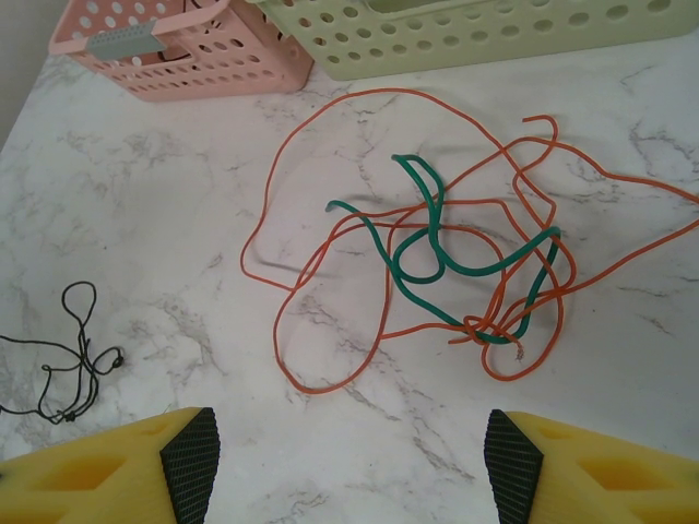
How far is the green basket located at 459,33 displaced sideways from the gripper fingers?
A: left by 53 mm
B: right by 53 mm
B
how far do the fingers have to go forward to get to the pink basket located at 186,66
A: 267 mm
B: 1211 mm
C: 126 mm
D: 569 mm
A
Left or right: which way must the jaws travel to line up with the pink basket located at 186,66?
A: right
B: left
B
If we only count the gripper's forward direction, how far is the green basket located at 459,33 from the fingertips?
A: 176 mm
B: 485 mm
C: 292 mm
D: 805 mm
A
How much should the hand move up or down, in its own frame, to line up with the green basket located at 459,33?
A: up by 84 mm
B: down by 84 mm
A
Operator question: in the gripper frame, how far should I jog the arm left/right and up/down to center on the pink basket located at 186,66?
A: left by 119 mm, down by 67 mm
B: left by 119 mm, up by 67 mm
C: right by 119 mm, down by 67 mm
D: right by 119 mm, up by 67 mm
B
